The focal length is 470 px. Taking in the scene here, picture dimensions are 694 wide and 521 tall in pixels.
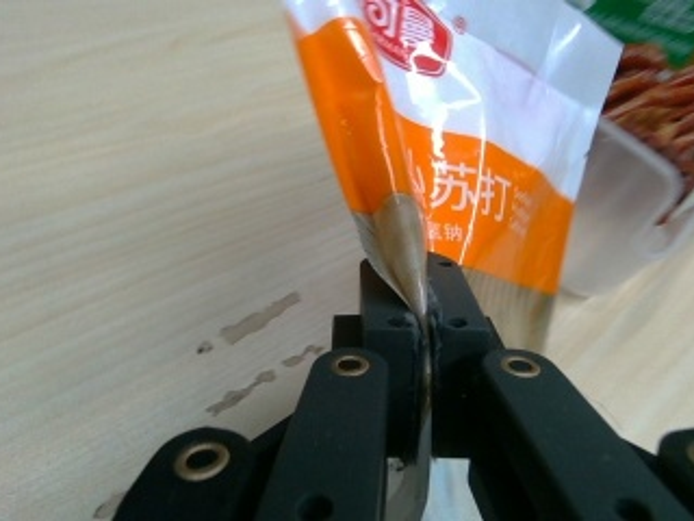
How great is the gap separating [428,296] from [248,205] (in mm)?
169

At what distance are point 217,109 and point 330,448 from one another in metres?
0.26

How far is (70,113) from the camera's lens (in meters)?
0.25

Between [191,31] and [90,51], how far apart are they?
0.225ft

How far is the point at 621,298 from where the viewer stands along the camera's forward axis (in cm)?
26.4

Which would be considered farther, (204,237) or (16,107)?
(16,107)

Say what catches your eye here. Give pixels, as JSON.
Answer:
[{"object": "bag", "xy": [447, 163]}]

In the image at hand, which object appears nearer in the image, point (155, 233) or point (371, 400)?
point (371, 400)

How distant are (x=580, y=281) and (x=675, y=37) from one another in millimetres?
127

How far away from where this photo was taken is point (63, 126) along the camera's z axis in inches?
9.72

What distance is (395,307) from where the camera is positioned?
0.294ft

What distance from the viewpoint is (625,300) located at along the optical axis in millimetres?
263

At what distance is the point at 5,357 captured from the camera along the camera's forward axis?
0.17 meters

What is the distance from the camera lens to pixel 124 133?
253 mm

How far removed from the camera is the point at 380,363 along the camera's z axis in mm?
73

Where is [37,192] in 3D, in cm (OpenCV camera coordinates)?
(-14.1, -3.1, 21.9)

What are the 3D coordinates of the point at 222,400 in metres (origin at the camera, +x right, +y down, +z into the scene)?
(-0.047, 0.053, 0.181)

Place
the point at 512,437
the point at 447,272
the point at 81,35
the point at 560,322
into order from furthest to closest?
the point at 81,35 → the point at 560,322 → the point at 447,272 → the point at 512,437
